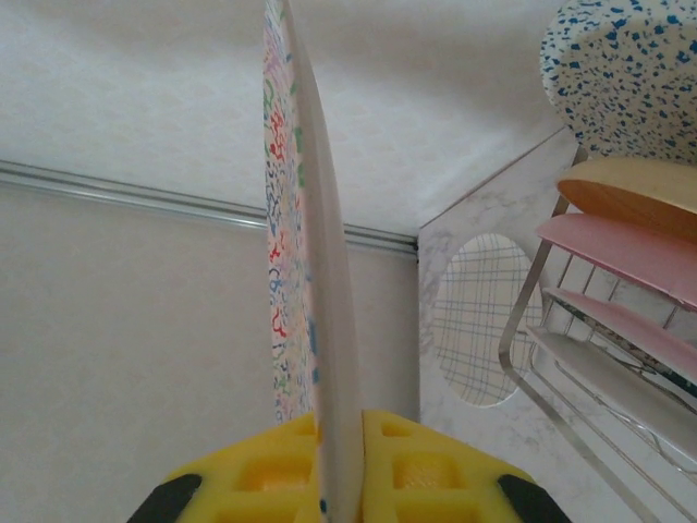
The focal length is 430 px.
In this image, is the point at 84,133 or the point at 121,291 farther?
the point at 121,291

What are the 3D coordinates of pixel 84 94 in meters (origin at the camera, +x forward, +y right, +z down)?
(0.509, -0.317, -0.205)

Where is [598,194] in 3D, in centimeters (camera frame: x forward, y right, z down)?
(25.6, 15.1, -4.3)

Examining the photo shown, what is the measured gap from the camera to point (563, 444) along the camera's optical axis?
0.478 meters

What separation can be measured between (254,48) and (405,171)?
30.7cm

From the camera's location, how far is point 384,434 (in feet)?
0.260

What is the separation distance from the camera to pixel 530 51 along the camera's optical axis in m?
0.427

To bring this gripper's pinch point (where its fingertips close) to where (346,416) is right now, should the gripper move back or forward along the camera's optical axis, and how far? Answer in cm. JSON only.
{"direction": "back", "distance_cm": 2.5}

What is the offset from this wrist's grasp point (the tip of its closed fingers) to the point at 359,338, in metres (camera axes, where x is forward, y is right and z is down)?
(0.765, 0.023, 0.110)

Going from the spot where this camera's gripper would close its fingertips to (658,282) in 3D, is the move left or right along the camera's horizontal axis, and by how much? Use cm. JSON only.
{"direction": "right", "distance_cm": 15.3}

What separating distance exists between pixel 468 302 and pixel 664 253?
459 millimetres

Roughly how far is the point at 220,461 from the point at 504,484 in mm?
43

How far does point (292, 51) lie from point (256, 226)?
772 millimetres

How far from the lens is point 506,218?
62.6 cm

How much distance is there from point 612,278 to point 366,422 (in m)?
0.458

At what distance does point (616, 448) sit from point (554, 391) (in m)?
0.087

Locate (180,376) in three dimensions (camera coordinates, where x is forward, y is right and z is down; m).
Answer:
(0.723, -0.285, 0.188)

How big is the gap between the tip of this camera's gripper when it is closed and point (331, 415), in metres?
0.032

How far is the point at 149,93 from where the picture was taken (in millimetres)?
502

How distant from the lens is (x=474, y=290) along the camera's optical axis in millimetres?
653

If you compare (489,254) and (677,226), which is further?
(489,254)

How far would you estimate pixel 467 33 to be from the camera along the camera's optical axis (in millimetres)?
407

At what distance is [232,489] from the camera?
2.37 inches

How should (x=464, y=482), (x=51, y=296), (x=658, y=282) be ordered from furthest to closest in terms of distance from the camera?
(x=51, y=296) → (x=658, y=282) → (x=464, y=482)

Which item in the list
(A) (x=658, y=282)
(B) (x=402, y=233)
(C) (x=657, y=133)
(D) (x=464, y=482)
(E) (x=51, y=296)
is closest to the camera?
(D) (x=464, y=482)

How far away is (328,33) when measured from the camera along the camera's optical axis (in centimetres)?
41.3

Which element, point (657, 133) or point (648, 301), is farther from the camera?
point (648, 301)
